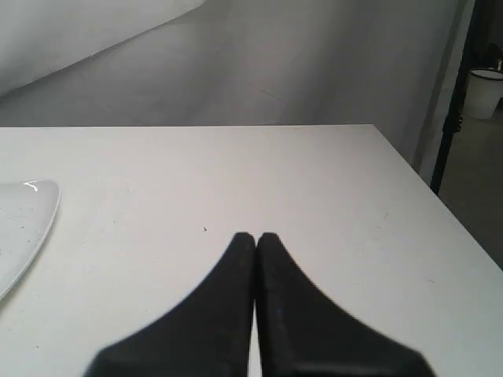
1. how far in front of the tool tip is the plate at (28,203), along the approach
approx. 316 mm
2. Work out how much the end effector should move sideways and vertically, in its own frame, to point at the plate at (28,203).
left: 256 mm, down: 119 mm
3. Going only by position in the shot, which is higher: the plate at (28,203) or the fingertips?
the plate at (28,203)
